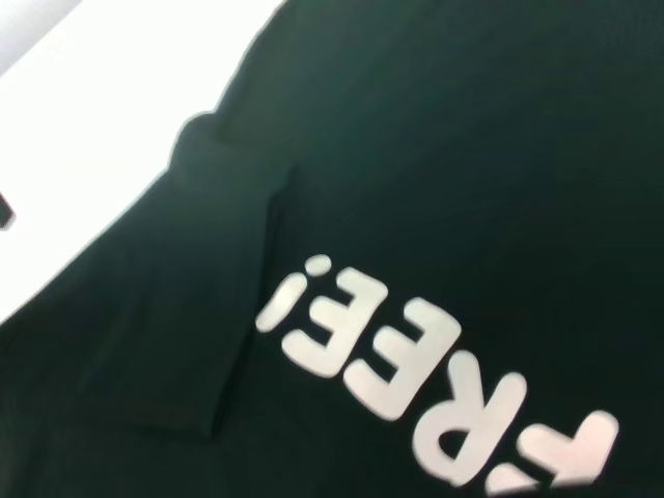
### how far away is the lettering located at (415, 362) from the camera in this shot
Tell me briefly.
Approximately 11.2in.

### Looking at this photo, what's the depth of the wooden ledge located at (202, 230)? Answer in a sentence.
I don't see any wooden ledge in this image.

